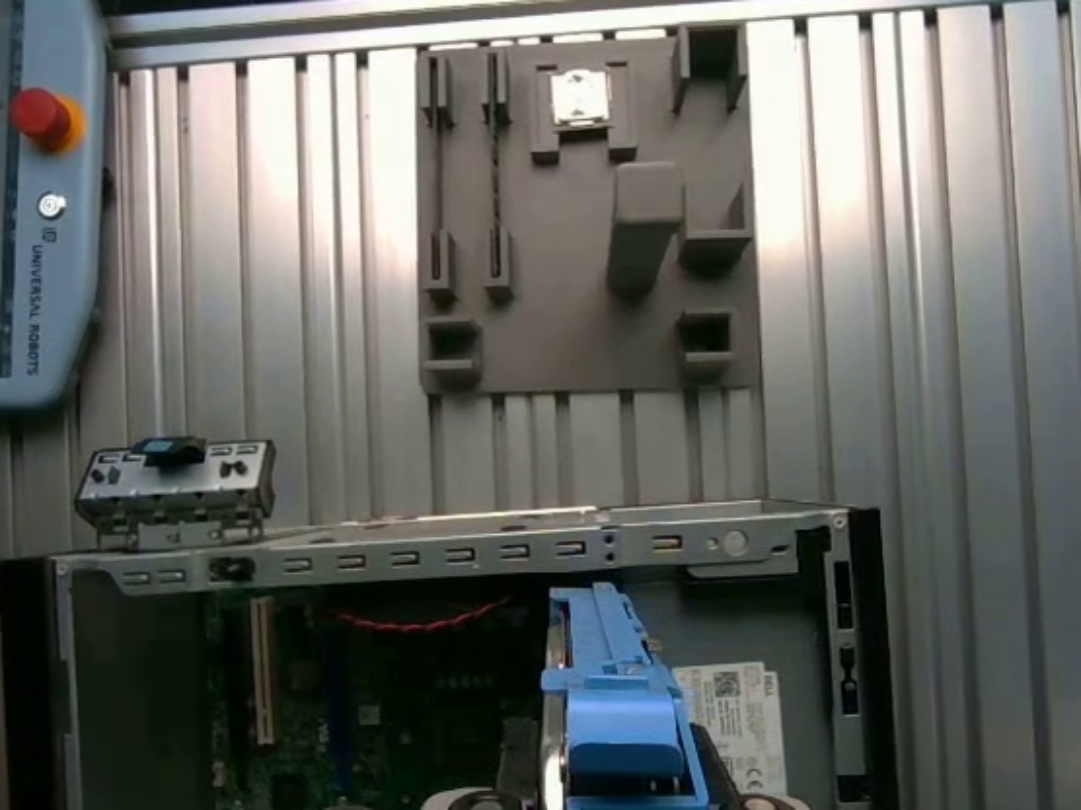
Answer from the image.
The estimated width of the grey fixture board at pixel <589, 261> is 20.1 cm.
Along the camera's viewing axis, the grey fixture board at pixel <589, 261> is 47.4 cm out.
